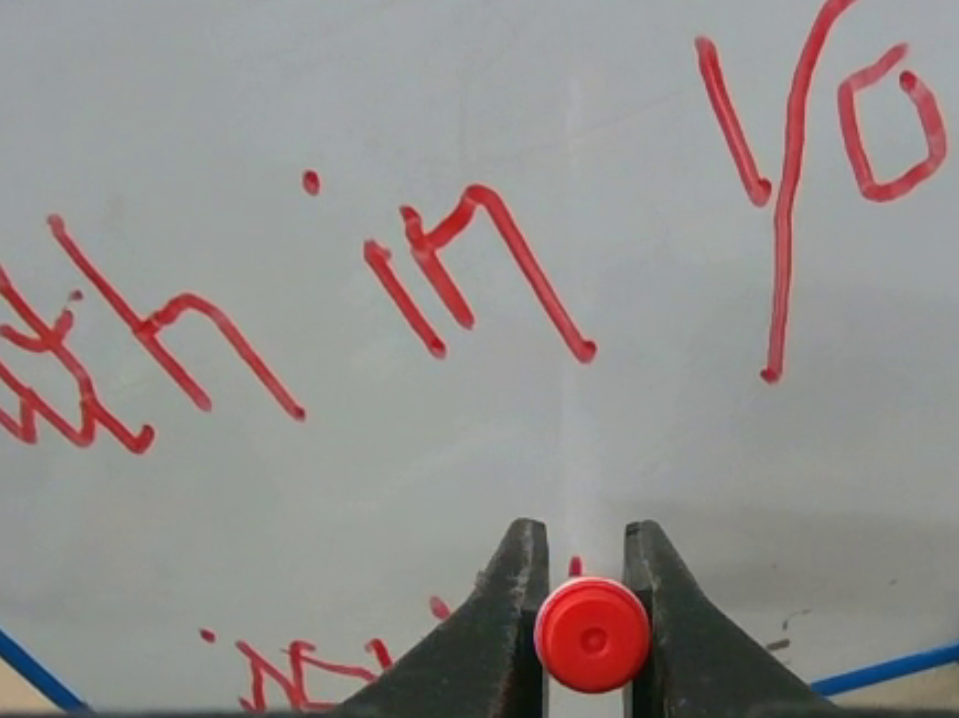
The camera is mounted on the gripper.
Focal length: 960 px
Q: I'd like to know the width of the small red plastic cap at (591, 619).
1. 1.1cm
2. 2.2cm
A: 1
Q: what depth is the small red plastic cap at (591, 619) at
1. 9.3cm
2. 6.3cm
A: 1
